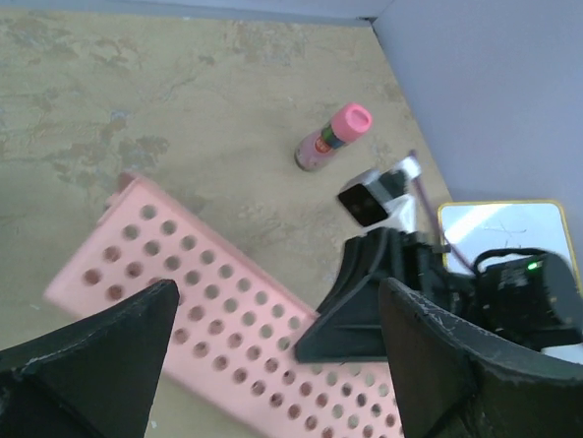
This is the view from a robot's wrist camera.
line length the pink cap seen at (352, 121) to the spot at pixel (393, 40) = 450 millimetres.
foreground pick, the pink perforated rectangular plastic basket seen at (244, 328) vs the spot at pixel (393, 40) = The pink perforated rectangular plastic basket seen at (244, 328).
estimated depth of the pink cap seen at (352, 121) = 470 millimetres.
the spot at pixel (333, 0) distance from lens = 699 millimetres.
the spot at pixel (268, 97)-the spot at pixel (528, 166) closer to camera = The spot at pixel (268, 97).
